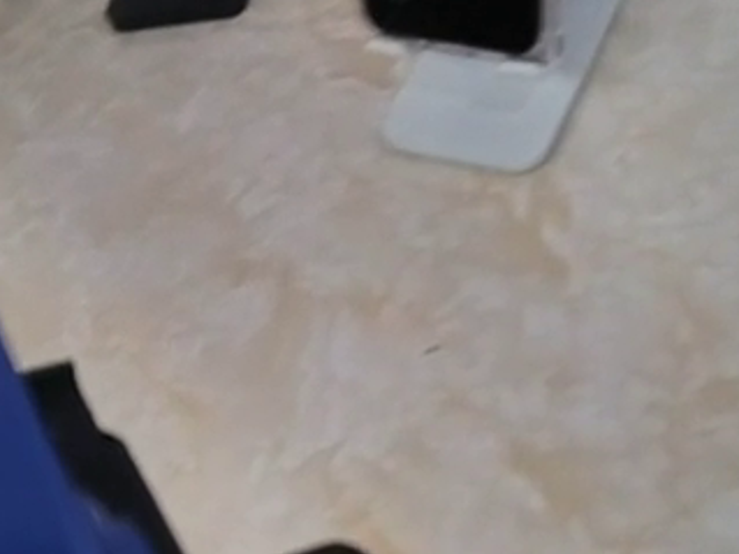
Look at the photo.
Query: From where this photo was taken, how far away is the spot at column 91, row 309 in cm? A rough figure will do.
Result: 45 cm.
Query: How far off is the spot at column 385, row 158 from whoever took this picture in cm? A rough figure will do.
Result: 45 cm.
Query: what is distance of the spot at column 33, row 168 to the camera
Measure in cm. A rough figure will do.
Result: 50 cm.
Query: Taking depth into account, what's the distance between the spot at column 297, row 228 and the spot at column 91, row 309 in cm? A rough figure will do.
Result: 9 cm.
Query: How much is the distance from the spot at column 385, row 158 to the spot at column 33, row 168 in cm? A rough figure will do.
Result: 16 cm.
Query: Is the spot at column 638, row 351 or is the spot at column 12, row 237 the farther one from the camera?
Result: The spot at column 12, row 237.
